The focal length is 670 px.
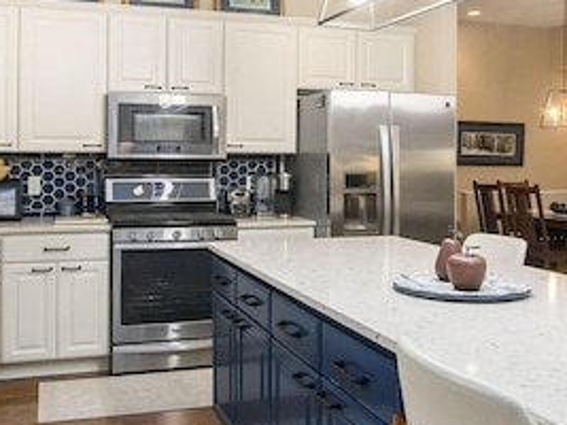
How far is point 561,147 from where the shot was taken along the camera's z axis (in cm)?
807

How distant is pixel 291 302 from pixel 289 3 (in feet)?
11.0

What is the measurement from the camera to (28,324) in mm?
3849

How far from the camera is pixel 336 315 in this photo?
5.62 feet

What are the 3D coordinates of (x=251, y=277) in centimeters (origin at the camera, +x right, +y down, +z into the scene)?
(-12, 24, 251)

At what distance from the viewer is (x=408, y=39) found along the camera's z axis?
496 centimetres

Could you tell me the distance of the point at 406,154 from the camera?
4.57 m

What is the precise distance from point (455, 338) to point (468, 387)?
45cm

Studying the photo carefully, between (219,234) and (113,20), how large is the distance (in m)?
1.53

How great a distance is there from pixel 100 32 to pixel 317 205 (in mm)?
1782

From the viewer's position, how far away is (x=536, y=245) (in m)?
5.60

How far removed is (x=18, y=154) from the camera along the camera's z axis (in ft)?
14.3

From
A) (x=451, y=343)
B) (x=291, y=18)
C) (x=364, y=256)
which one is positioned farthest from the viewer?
(x=291, y=18)

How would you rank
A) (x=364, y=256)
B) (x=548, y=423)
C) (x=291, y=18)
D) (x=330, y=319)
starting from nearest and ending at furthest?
1. (x=548, y=423)
2. (x=330, y=319)
3. (x=364, y=256)
4. (x=291, y=18)

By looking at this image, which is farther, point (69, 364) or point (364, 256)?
point (69, 364)

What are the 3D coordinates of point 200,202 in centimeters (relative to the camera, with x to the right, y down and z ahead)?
(-57, -7, 457)

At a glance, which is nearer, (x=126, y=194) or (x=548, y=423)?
(x=548, y=423)

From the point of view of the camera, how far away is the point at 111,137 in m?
4.20

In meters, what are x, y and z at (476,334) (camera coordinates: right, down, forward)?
(0.42, 0.27, 1.52)

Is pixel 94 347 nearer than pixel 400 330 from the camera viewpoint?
No

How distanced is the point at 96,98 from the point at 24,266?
1.14 metres

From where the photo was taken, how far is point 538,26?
7770 mm

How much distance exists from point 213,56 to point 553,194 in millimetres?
5061
